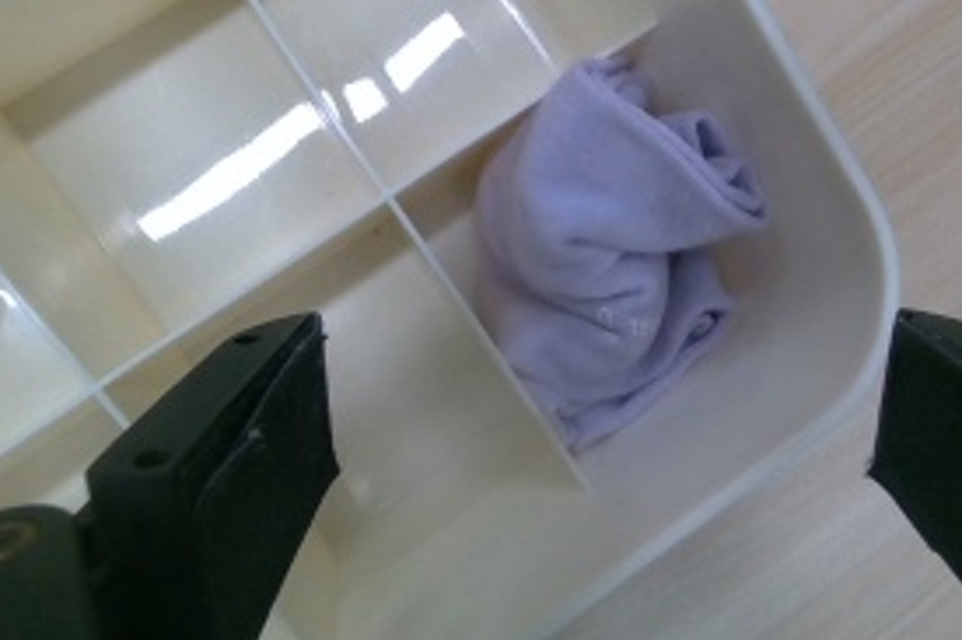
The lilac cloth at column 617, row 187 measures 0.058 m across.
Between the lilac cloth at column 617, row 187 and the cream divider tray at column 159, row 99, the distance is 0.104 m.
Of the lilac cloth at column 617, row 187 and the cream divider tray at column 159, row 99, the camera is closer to the lilac cloth.
